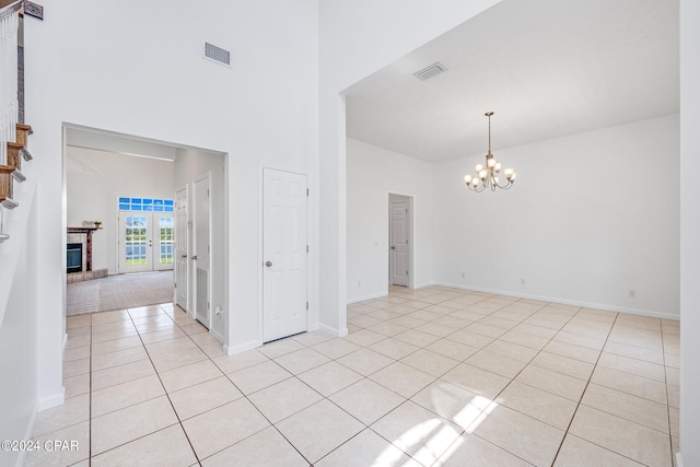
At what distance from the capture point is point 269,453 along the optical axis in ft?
5.64

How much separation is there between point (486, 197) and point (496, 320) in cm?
316

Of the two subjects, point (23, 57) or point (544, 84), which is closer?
point (23, 57)

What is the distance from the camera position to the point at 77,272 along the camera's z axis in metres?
7.85

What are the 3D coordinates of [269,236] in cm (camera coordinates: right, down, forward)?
(-100, 4, 346)

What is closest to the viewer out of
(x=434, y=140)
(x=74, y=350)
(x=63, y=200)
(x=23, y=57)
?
(x=23, y=57)

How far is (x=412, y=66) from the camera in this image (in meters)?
3.12

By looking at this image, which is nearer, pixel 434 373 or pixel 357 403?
pixel 357 403

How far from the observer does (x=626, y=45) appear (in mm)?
2793

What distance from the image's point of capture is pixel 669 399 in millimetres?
2281

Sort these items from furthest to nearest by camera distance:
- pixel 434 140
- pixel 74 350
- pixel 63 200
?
pixel 434 140 > pixel 74 350 > pixel 63 200

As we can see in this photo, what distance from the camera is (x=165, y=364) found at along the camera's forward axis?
2.88 meters

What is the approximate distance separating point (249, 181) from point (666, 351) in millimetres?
5213

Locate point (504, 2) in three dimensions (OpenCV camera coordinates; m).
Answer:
(1.24, -1.86, 2.24)

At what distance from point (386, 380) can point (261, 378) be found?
3.80ft

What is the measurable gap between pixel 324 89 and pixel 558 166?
4748 millimetres

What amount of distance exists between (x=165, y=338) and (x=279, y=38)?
4109 millimetres

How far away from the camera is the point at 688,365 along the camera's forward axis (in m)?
1.44

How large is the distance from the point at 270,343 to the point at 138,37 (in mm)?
3419

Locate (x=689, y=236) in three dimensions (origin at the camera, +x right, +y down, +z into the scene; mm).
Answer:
(1764, 17, 1449)

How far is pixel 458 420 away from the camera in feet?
6.66

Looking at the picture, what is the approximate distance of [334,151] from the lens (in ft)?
12.2

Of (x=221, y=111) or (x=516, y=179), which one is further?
(x=516, y=179)
